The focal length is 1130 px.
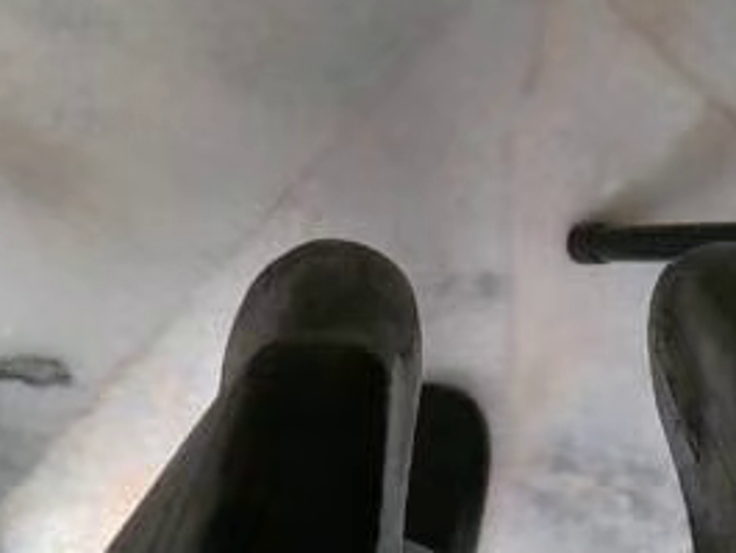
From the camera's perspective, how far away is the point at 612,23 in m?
0.642

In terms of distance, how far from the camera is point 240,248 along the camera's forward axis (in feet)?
2.132

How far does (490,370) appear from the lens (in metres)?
0.651

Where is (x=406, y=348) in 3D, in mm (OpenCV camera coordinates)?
(3, 6, 96)

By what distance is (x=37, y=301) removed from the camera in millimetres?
653

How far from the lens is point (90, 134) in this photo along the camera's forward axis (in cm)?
64.8

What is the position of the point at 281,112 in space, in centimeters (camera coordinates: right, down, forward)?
(-4.8, -9.4, 64.7)

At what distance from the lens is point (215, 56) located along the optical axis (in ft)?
2.117

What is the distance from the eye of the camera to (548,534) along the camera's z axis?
25.70 inches

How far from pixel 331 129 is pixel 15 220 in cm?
18.5

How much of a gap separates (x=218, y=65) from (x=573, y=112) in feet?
0.674

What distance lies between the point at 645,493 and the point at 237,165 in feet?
0.995

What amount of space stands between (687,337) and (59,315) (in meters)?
0.597

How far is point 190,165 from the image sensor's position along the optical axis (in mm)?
649

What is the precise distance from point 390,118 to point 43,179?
0.199 meters

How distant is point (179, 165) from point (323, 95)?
0.091 metres

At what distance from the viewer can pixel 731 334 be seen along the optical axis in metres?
0.083

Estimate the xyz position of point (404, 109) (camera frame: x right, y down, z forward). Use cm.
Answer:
(2.1, -9.6, 64.7)
